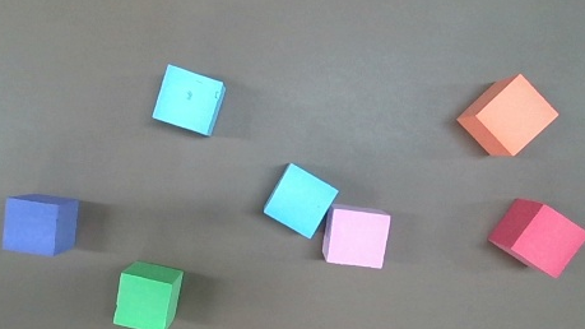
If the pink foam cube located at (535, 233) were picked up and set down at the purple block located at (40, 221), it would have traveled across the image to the left.
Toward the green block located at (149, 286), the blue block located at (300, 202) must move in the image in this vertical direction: down.
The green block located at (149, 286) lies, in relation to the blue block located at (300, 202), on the left side of it in the image.
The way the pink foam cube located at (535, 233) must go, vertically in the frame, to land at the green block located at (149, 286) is down.
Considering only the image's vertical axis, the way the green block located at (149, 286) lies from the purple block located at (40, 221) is down.
